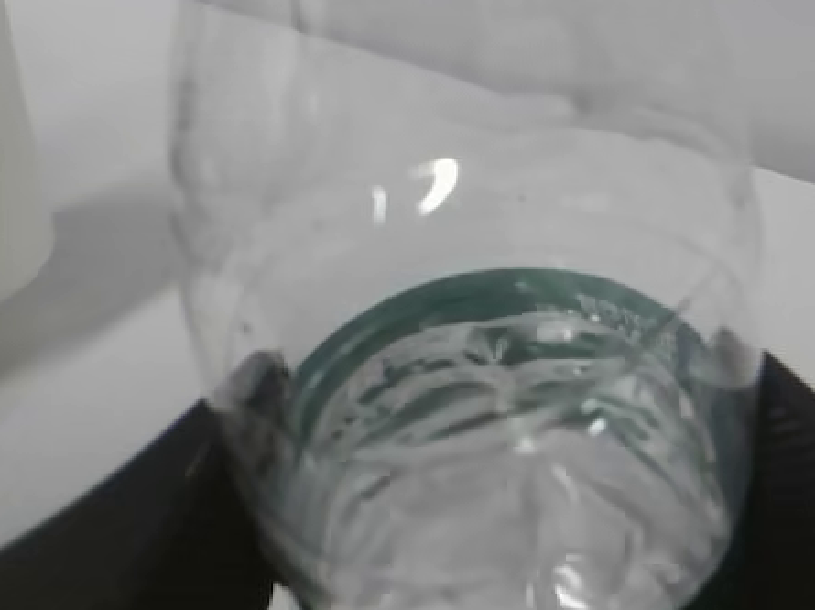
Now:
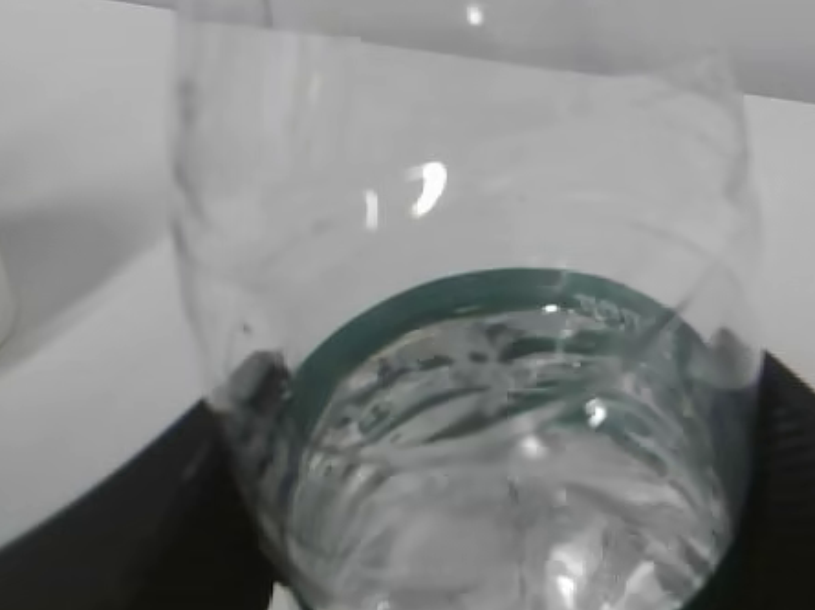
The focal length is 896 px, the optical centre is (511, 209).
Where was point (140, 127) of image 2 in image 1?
[181, 123]
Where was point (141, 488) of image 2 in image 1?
on the gripper
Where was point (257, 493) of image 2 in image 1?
on the gripper
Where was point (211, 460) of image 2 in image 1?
on the gripper
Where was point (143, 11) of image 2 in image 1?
out of view
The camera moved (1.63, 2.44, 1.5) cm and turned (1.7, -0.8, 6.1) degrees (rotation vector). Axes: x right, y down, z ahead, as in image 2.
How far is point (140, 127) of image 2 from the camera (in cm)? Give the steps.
Same point in image 1: (181, 123)
Lens distortion: small
With the camera's turn undone = (181, 123) rotated by (-1.7, 0.8, -6.1) degrees = (190, 185)
Disparity in y = 185 - 127 = 58 px
Pixels from centre = 185 - 209 = -24 px
Depth = (focal length * move down - pixels from centre * move ahead) / disparity = (896 * 2.44 - (-24) * 1.5) / 58 = (2186.24 - (-36)) / 58 = 2222.24 / 58 = 38.3 cm
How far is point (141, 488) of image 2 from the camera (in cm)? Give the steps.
Same point in image 1: it moves with the camera, so can't triangulate
Estimated depth ~ 8.4 cm
